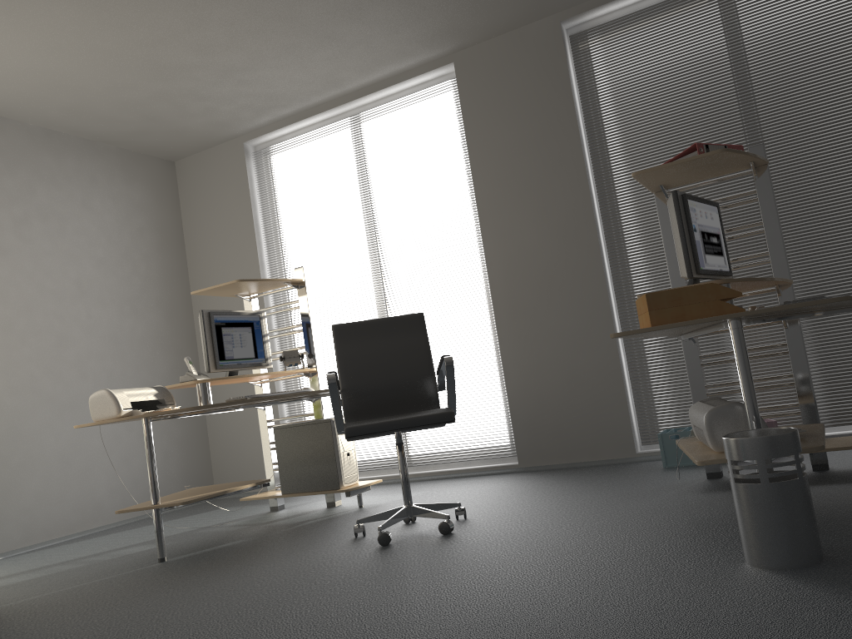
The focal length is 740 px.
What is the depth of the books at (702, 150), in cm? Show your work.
Edge pixels: (664, 162), (744, 149)
Real size ≈ 38.1 cm
Apparent size = sqrt((744 - 664)^2 + (162 - 149)^2) = 81 px
Distance from the camera = focal length * real size / apparent size = 740 * 38.1 / 81 = 348.1 cm
